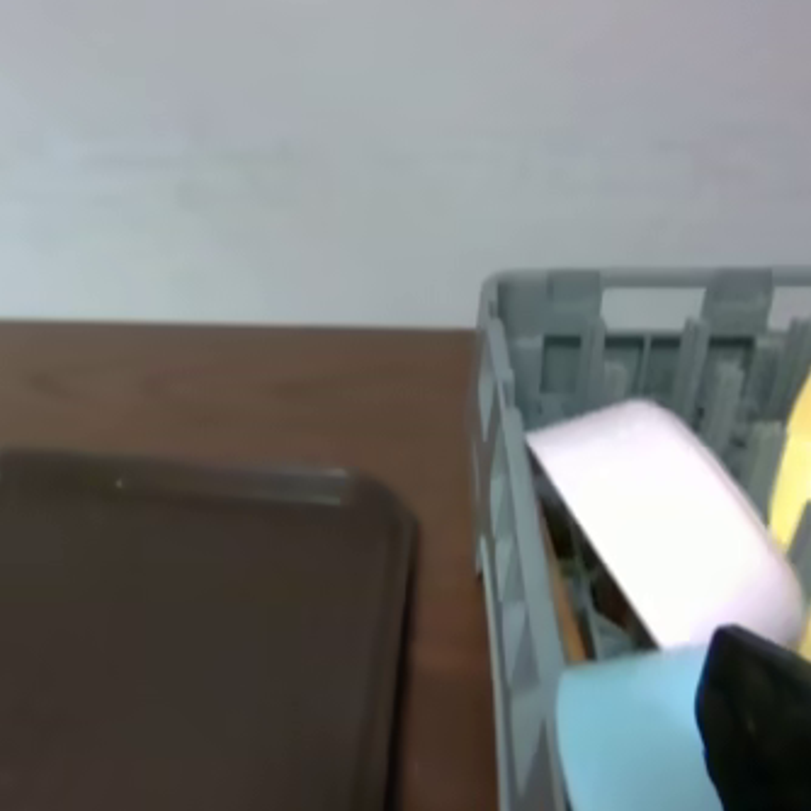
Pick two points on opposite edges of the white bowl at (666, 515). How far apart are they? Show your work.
True size ≈ 4.9 cm
Edges: (610, 571), (738, 488)
Apparent size = √((738 − 610)² + (571 − 488)²) = 153 px
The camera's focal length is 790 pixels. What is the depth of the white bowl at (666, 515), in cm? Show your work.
Distance = focal length × true size ÷ apparent size = 790 × 4.9 ÷ 153 = 25.3 cm
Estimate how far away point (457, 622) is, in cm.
36.4
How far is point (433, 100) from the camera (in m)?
0.545
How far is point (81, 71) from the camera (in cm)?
57.8
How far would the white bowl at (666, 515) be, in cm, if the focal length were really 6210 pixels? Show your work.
Distance = focal length × true size ÷ apparent size = 6210 × 4.9 ÷ 153 = 198.9 cm
